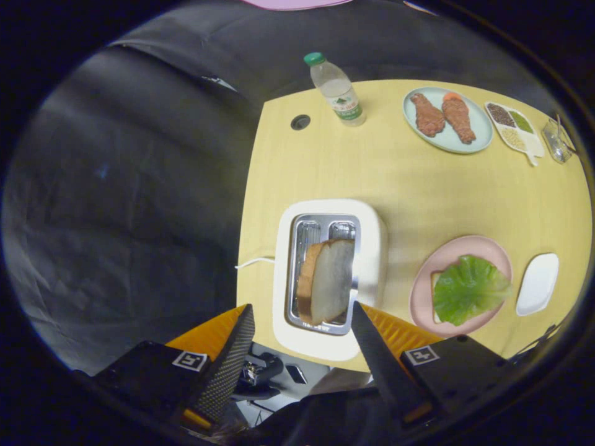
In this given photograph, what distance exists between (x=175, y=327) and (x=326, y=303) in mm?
727

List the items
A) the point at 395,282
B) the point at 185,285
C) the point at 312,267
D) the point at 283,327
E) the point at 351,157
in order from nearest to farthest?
the point at 312,267
the point at 283,327
the point at 395,282
the point at 351,157
the point at 185,285

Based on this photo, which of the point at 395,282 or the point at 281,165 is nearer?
the point at 395,282

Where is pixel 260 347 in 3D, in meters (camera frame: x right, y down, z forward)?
(-0.167, 0.606, 0.706)

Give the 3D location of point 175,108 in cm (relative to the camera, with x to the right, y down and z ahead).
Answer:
(-36.9, -40.0, 43.5)

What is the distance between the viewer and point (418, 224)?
1.036 feet

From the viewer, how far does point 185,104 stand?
45.0 centimetres

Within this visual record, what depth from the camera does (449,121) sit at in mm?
276

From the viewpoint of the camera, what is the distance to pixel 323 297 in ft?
0.572

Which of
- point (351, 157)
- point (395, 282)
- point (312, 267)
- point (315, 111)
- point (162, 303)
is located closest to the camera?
point (312, 267)

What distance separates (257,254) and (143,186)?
398mm

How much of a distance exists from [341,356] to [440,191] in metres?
0.346

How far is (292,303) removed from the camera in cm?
23.6

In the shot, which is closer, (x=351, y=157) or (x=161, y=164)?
(x=351, y=157)

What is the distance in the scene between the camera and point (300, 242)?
0.241 metres

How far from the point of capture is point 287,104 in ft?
1.695

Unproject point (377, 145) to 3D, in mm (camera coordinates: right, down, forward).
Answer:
(163, -186, 372)

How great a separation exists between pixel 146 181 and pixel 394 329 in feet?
2.087

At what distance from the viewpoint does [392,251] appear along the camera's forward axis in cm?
33.3

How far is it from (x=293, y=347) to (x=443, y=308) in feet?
0.842

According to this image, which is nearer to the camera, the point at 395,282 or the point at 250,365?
the point at 395,282

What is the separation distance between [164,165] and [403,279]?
0.676 metres

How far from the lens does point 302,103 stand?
490 millimetres
